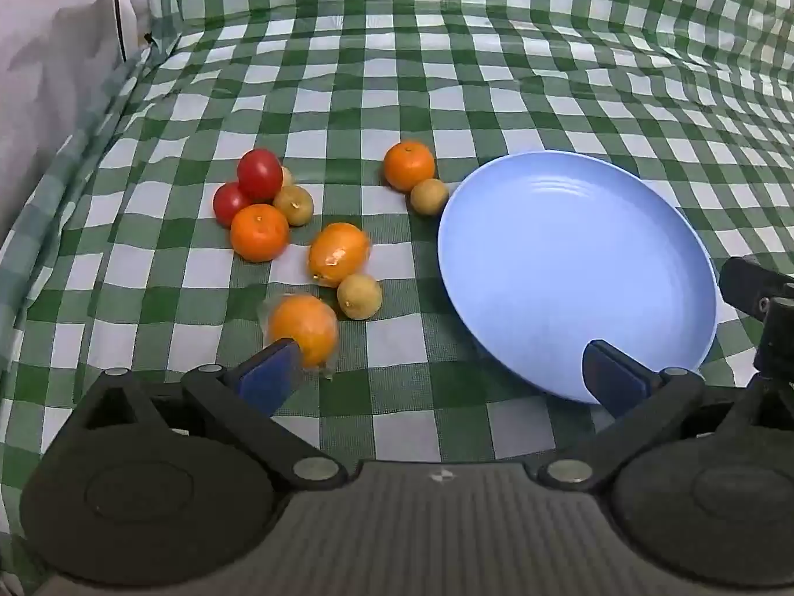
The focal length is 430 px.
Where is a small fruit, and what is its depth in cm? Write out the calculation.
Location: (358, 292)
Endpoints: (359, 273), (359, 319)
Span in the image = 319 - 273 = 46 px
Real span ~ 2.6 cm
Depth = focal length * real span / span in the image = 430 * 2.6 / 46 = 24.3 cm
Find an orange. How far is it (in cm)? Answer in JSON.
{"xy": [258, 227], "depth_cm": 25.2}
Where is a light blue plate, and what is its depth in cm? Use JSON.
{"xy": [558, 250], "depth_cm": 29.9}
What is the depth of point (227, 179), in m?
0.30
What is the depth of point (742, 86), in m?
0.53
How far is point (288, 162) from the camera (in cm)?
32.4
